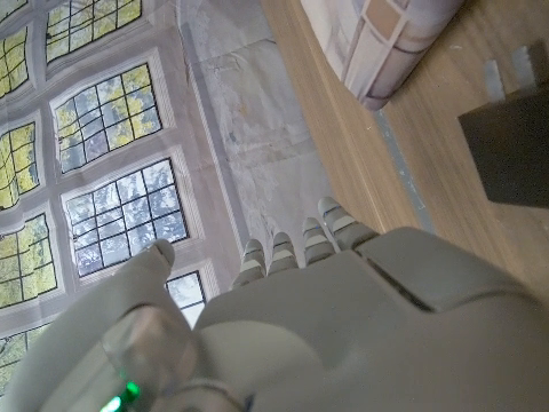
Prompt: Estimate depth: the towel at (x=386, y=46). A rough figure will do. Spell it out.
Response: Seven inches

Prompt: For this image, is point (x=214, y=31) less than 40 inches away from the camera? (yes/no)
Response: Yes

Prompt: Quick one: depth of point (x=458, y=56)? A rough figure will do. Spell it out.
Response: Seven inches

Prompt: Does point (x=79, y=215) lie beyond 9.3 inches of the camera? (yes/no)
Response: Yes

